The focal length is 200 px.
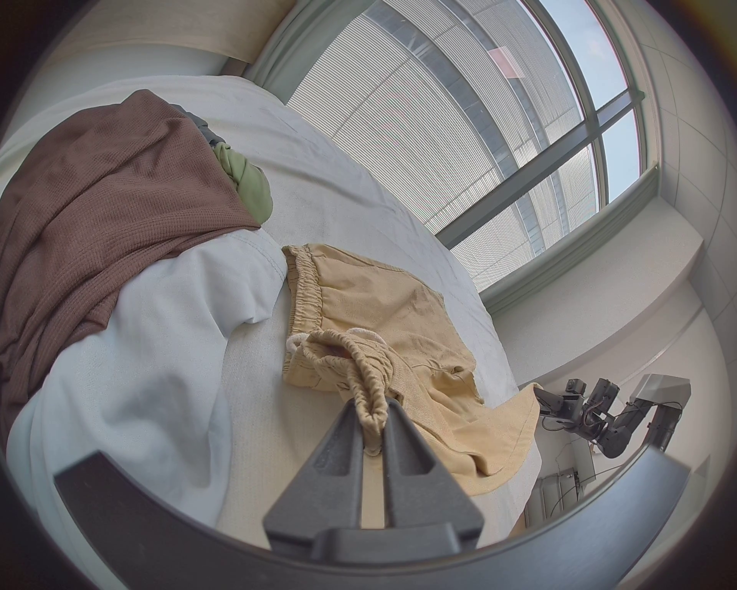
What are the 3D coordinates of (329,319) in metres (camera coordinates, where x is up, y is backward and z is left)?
(-0.024, -0.205, 0.040)

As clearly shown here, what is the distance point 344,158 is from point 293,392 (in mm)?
876

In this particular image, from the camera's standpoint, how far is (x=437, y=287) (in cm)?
62.3

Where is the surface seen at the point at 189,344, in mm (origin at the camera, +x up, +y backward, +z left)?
(-28, -90, 104)

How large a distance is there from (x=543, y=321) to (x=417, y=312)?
6.320 ft

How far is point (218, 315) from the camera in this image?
0.390 ft

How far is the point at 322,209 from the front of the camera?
359mm

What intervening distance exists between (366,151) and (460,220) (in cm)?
81.8

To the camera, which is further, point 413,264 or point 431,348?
point 413,264

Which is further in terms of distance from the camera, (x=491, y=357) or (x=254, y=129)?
(x=491, y=357)

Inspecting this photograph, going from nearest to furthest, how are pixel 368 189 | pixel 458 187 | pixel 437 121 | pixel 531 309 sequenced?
1. pixel 368 189
2. pixel 437 121
3. pixel 458 187
4. pixel 531 309

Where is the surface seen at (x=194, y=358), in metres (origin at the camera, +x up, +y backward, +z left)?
(-0.036, -0.089, 0.100)

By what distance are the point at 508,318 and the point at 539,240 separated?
823 mm

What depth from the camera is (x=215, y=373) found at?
0.099 m

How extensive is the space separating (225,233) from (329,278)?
12.1 centimetres

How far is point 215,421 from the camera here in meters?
0.095

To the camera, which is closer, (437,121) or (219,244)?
(219,244)

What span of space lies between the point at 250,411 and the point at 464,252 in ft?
5.449

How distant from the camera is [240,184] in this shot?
18.2 cm

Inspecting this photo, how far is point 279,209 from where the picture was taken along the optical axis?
0.898 ft

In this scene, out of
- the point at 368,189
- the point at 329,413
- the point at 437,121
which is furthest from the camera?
the point at 437,121

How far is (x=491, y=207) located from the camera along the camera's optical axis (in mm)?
1175

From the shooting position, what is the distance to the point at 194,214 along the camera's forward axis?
123 millimetres
